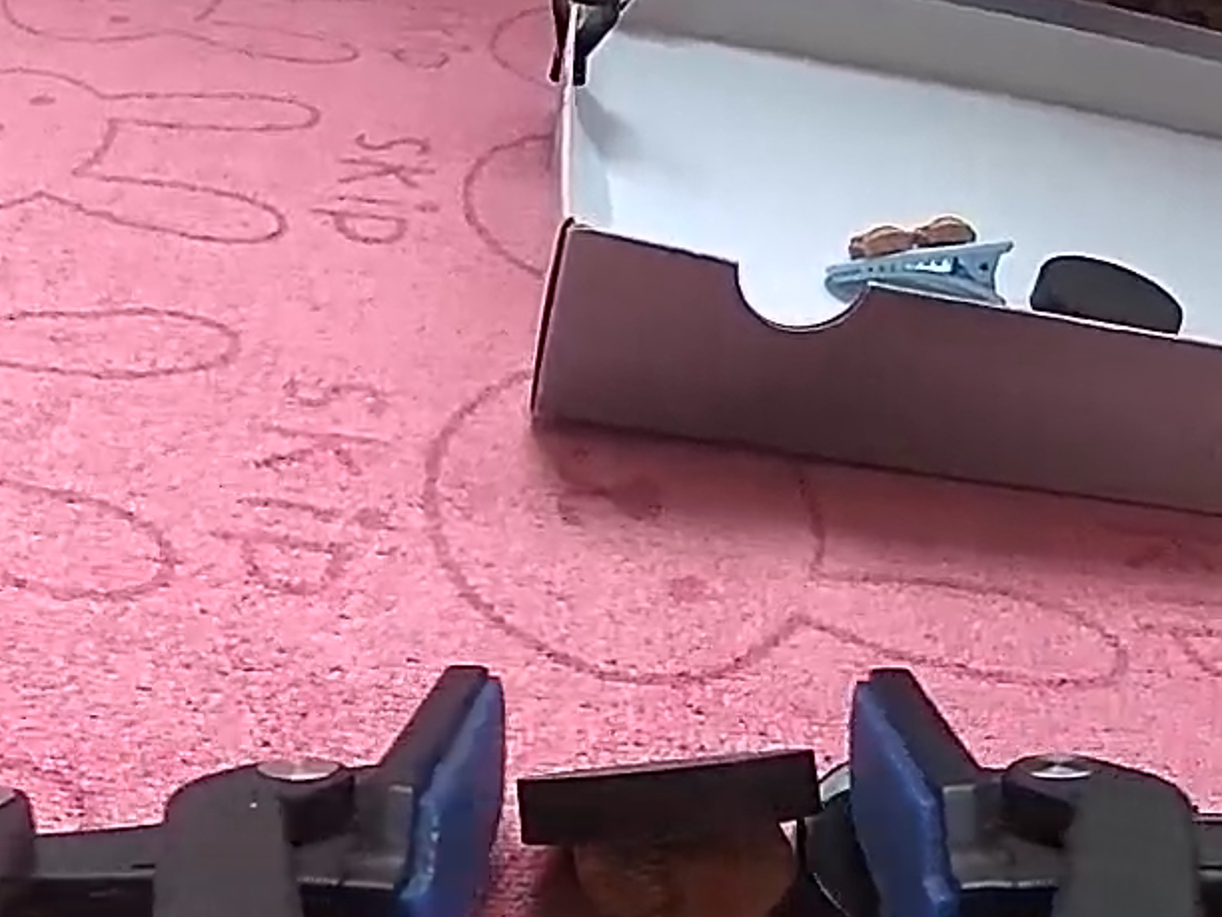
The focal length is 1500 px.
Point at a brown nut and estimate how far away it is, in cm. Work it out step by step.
Pixel: (669, 882)
Endpoints: (587, 903), (790, 884)
Size in pixels = √((790 − 587)² + (903 − 884)²) = 204 px
Physical size ≈ 2.2 cm
Distance = focal length × physical size ÷ size in pixels = 1500 × 2.2 ÷ 204 = 16.2 cm
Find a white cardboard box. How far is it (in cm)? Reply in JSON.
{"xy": [1177, 460], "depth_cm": 25.2}
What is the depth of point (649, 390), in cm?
24.2
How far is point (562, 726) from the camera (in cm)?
18.8
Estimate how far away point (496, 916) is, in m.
0.158
